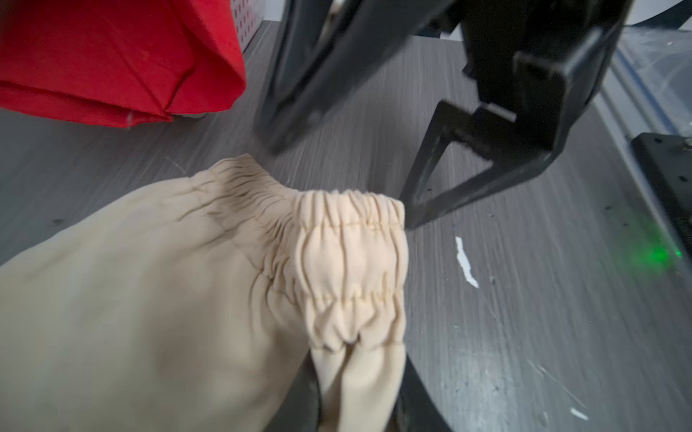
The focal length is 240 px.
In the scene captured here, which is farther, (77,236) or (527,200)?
(527,200)

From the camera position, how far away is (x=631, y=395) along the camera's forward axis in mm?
139

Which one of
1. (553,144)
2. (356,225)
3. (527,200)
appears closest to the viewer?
(356,225)

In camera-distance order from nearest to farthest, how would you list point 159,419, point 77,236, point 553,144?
point 553,144 → point 159,419 → point 77,236

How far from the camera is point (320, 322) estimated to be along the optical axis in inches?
2.73

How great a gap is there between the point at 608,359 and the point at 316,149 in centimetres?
24.4

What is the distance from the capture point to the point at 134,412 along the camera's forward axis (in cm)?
12.3

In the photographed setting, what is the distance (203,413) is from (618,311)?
25.8cm

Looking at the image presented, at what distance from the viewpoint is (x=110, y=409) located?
0.402 feet

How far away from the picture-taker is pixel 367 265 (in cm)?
7.2

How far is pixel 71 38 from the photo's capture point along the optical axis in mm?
114

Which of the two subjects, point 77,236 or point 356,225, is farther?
point 77,236

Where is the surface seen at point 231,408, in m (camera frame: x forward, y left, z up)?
(0.123, 0.062, -0.095)

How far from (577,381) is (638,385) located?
3.6 cm

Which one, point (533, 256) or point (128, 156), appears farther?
point (128, 156)

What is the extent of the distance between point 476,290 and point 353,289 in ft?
0.423

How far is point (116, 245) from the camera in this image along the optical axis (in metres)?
0.150

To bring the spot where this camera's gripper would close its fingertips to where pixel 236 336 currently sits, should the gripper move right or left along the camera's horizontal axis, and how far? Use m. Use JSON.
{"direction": "left", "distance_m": 0.064}

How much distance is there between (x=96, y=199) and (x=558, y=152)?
29.7 cm

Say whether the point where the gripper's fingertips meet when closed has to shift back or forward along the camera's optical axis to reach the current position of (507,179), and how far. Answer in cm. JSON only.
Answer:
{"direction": "forward", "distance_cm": 2.0}

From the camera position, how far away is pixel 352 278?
0.231ft

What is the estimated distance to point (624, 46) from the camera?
0.313m

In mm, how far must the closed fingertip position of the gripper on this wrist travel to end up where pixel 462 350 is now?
90

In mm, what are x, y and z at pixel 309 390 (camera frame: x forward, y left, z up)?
(65, 12, -46)

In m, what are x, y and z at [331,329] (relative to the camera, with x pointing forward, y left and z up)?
(0.068, 0.006, -0.032)

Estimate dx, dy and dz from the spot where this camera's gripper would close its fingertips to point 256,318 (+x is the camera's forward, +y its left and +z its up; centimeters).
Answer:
(4.2, 5.4, -0.7)
